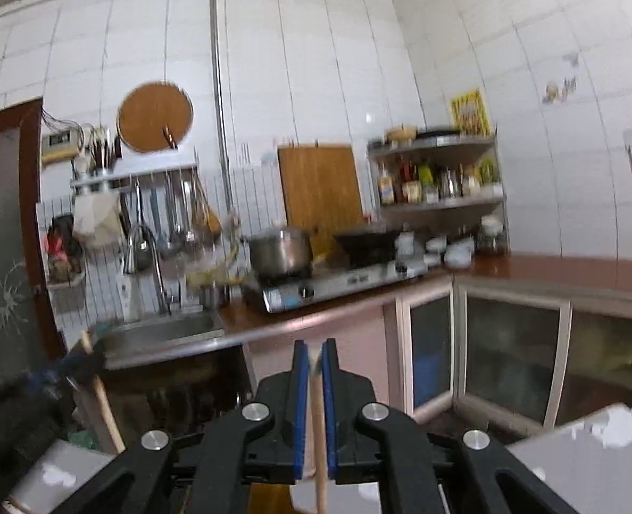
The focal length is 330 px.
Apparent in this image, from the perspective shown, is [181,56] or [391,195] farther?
[391,195]

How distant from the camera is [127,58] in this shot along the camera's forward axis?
1.19 m

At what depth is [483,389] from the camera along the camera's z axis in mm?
1231

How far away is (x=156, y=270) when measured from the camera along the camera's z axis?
125.9 cm

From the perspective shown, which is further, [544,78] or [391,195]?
[391,195]

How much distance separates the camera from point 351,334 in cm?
115.4

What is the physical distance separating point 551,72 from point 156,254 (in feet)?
6.55

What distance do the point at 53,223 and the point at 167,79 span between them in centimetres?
84.4

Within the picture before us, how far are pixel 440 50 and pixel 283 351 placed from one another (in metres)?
1.94

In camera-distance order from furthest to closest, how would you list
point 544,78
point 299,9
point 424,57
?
1. point 424,57
2. point 299,9
3. point 544,78

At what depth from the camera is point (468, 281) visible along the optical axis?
1.22 meters

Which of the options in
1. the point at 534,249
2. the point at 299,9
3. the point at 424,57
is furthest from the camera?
the point at 424,57

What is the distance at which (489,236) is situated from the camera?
5.088ft

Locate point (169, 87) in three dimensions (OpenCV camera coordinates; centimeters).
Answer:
(-68.1, -79.8, 128.0)

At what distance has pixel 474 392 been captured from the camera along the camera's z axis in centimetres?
127.2

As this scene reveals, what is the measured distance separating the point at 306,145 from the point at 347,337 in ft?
3.20

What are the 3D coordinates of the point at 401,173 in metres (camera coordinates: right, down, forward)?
(0.464, -0.453, 1.702)

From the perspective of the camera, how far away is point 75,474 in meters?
0.29

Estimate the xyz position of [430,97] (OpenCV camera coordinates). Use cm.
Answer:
(74.2, -103.6, 185.2)

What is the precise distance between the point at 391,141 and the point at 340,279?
92.0cm

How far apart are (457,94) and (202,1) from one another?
155.9 centimetres

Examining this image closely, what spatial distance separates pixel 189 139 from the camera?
53.60 inches

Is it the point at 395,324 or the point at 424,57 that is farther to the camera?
the point at 424,57
